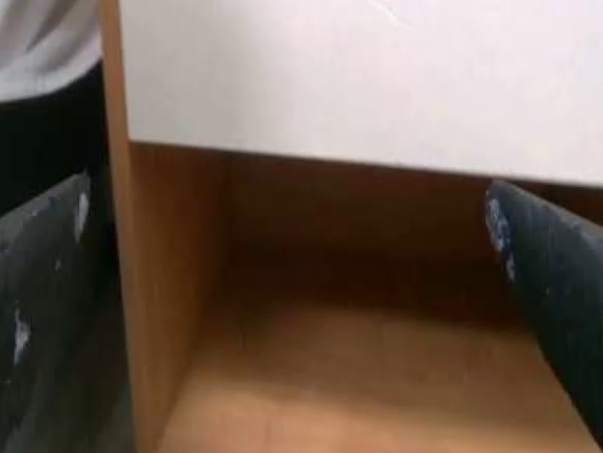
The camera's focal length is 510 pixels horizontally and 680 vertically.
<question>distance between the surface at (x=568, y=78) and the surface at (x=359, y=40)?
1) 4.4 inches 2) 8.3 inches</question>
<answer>1) 4.4 inches</answer>
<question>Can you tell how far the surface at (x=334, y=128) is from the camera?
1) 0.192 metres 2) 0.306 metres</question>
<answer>2) 0.306 metres</answer>
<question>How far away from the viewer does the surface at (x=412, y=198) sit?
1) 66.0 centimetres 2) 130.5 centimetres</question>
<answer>1) 66.0 centimetres</answer>
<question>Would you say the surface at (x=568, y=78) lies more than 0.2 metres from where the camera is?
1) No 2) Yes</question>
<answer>2) Yes</answer>
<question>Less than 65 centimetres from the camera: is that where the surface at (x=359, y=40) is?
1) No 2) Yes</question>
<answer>2) Yes</answer>
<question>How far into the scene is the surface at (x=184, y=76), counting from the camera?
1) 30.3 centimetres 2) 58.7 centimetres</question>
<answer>1) 30.3 centimetres</answer>
